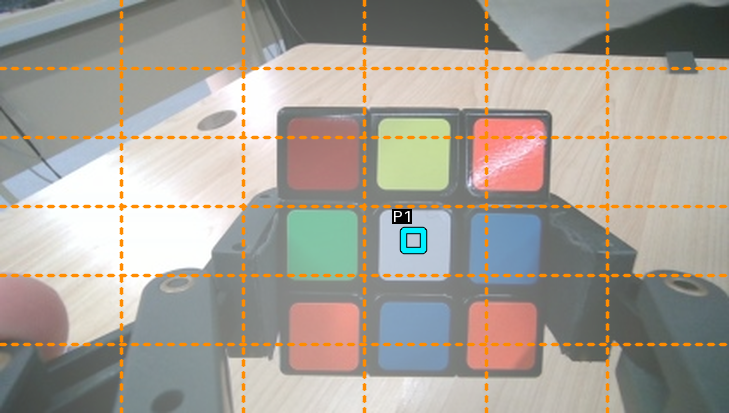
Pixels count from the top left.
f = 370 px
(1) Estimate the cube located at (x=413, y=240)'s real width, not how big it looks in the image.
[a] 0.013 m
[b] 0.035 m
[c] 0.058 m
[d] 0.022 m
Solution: [c] 0.058 m
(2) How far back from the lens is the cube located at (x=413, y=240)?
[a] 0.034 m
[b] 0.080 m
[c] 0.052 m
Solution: [b] 0.080 m
